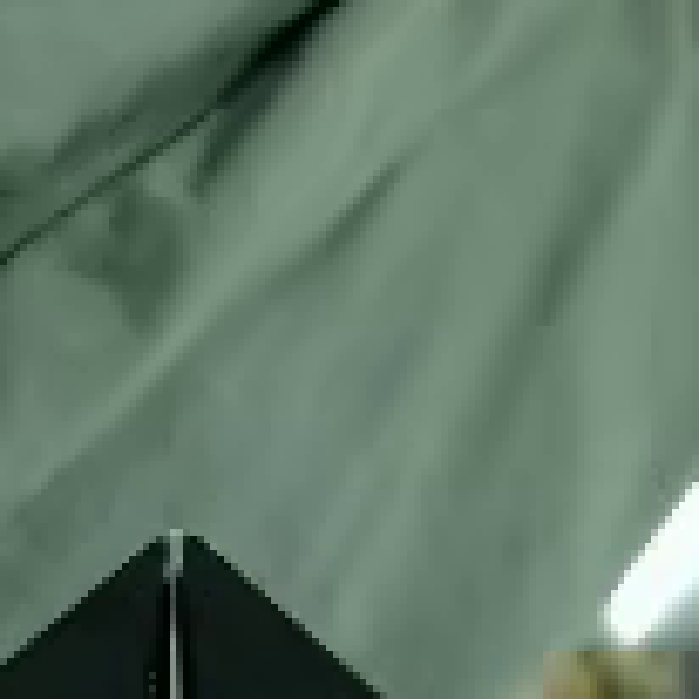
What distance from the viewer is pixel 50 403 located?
293 millimetres

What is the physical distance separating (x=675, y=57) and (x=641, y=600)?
13.7 cm

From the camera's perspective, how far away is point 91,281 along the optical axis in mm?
302

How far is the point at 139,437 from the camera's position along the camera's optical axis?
311 mm

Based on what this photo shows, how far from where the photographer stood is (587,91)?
15.84 inches

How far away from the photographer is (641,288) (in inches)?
16.34

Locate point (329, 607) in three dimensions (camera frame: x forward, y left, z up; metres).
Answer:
(0.347, 0.004, -0.055)

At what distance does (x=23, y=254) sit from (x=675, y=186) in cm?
19.1

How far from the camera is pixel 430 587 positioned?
1.207ft

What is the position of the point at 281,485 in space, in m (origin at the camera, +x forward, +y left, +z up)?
(0.337, 0.014, -0.028)

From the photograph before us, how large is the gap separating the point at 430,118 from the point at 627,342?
0.085 m

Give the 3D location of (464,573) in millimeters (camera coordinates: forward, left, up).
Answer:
(376, -26, -51)

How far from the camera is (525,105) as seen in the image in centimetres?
38.8

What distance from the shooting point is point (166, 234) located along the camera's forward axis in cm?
31.2

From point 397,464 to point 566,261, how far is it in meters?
0.072

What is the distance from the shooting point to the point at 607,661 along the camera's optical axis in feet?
1.345

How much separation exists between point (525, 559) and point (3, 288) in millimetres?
154

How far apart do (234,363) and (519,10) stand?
0.114 meters
